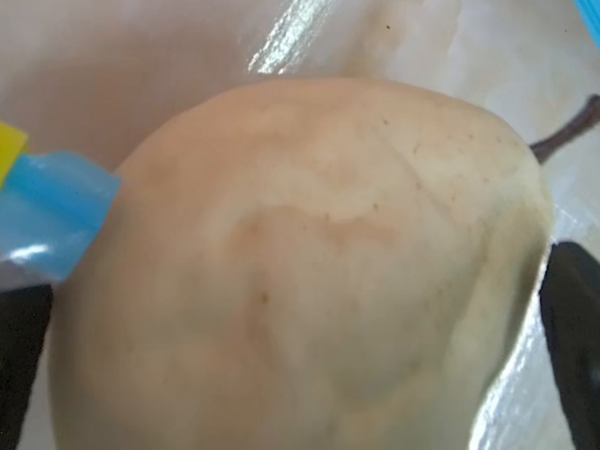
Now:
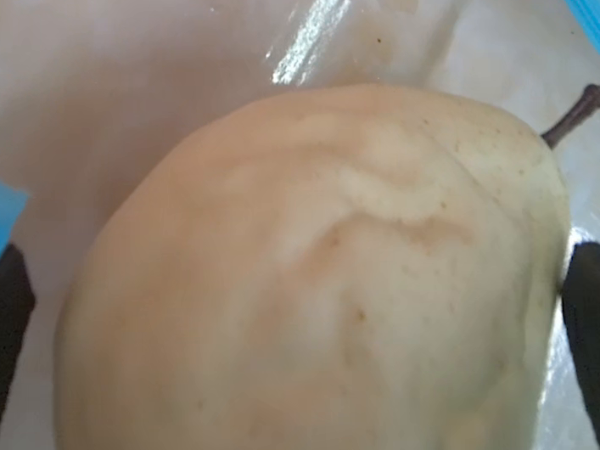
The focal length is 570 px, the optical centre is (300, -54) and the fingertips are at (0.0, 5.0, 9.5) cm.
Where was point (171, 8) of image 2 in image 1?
out of view
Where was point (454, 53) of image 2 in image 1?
[457, 43]
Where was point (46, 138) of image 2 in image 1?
[73, 100]
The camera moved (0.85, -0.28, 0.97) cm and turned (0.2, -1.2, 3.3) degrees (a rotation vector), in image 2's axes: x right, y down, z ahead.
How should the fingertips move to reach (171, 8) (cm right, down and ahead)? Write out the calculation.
Match in image 1: out of view, so can't triangulate
Depth ~ 14.0 cm
Right of the camera = (x - centre x) * depth / focal length = (171 - 300) * 14.0 / 570 = -3.2 cm
Down from the camera = (y - centre y) * depth / focal length = (8 - (-54)) * 14.0 / 570 = 1.5 cm
From the fingertips = (right, down, depth) - fingertips = (-3.2, 1.5, 14.0) - (0.0, 5.0, 9.5) = (-3.2, -3.5, 4.5) cm
If I closed now, would that point be between the fingertips? no
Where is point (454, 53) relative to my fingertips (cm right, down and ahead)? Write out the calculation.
Match in image 1: (457, 43)
Lens distortion: small
Without the rotation = (457, 43) rotated by (-0.2, 1.2, -3.3) degrees = (475, 36)
Shift in x = 475 - 454 = 21 px
Pixels from centre = 475 - 300 = 175 px
Depth = (focal length * move right - pixels from centre * move ahead) / shift = (570 * 0.85 - 175 * 0.97) / 21 = (484.5 - 169.75) / 21 = 314.75 / 21 = 15.0 cm
Right of the camera = (x - centre x) * depth / focal length = (454 - 300) * 15.0 / 570 = 4.1 cm
Down from the camera = (y - centre y) * depth / focal length = (53 - (-54)) * 15.0 / 570 = 2.8 cm
From the fingertips = (right, down, depth) - fingertips = (4.1, 2.8, 15.0) - (0.0, 5.0, 9.5) = (4.1, -2.2, 5.5) cm
If I closed now, would that point be between the fingertips? no
